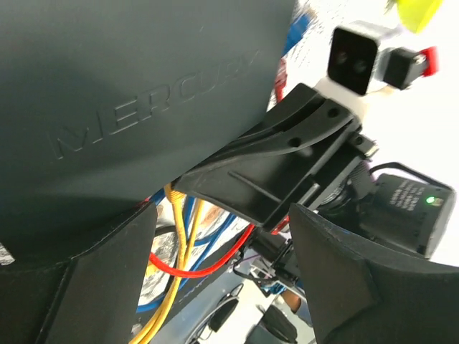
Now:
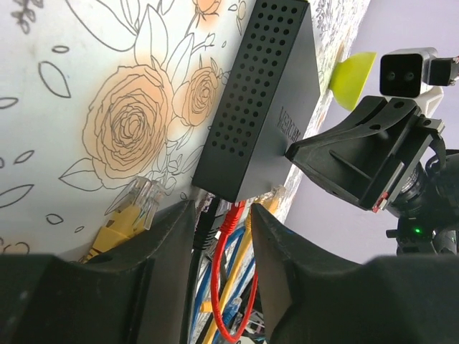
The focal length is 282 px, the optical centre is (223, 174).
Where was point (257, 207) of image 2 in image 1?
on the gripper
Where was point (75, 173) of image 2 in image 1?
out of view
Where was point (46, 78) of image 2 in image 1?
out of view
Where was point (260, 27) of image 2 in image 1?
out of view
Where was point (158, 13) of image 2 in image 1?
out of view
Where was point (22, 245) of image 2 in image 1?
out of view
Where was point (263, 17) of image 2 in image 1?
out of view
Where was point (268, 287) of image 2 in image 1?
on the gripper
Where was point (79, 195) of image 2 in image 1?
out of view
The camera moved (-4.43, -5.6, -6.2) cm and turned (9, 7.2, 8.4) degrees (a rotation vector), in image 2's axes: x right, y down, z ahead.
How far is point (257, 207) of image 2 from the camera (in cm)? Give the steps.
Match in image 1: it moves with the camera, so can't triangulate
Estimated depth ≈ 13.2 cm
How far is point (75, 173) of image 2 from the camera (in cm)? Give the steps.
Match in image 1: out of view, so can't triangulate
Estimated depth ≈ 7.7 cm
